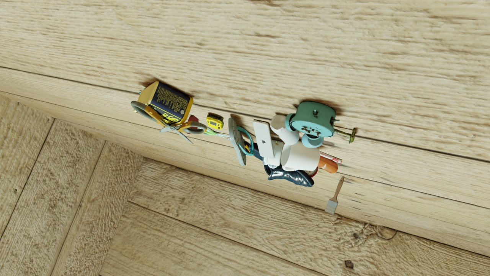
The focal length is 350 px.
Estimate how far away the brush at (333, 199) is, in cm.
129.0
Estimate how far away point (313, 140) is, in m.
0.811
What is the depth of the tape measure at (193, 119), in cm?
112.8
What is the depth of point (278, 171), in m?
1.149
